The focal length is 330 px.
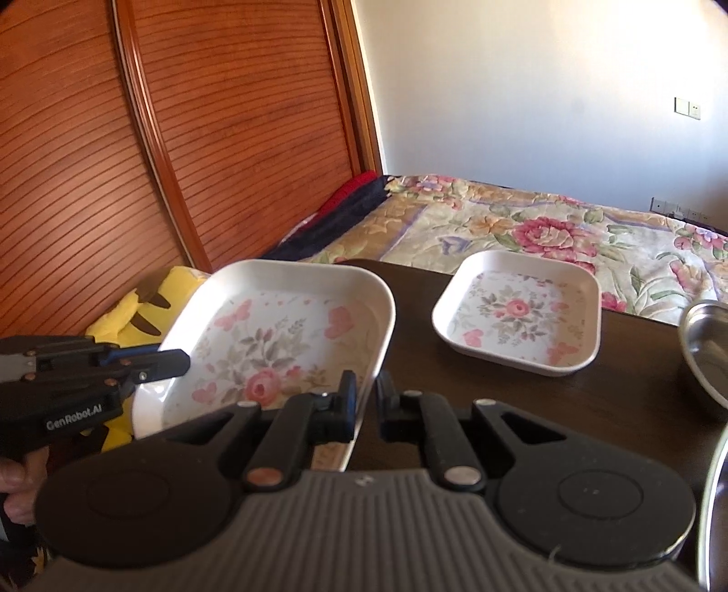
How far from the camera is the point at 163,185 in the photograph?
24.78 inches

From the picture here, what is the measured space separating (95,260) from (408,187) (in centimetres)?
107.9

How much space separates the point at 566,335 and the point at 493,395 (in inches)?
3.69

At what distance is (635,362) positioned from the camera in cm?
21.9

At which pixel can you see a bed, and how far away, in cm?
(523, 228), 94.7 cm

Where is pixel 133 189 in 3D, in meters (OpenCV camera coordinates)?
(-0.523, -0.246, 0.596)

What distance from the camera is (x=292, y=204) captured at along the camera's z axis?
3.255 feet

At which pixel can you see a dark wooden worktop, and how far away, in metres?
(455, 392), 0.249 metres

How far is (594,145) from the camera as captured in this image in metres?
1.381

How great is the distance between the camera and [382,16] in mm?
1529

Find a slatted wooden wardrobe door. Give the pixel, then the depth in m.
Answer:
(182, 114), 0.614 m

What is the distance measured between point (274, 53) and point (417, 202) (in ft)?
2.261

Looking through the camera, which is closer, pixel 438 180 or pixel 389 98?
pixel 438 180

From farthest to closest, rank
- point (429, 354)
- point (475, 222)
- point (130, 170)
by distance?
point (475, 222)
point (130, 170)
point (429, 354)

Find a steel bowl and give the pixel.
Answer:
(705, 351)

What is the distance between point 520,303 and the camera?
0.305 m

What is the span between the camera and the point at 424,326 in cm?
31.3

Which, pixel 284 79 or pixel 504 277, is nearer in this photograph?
pixel 504 277

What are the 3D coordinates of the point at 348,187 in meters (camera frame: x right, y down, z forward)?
(-0.062, -0.389, 1.142)

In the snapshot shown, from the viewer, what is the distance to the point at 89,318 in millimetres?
560

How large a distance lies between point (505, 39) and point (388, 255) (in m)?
1.511
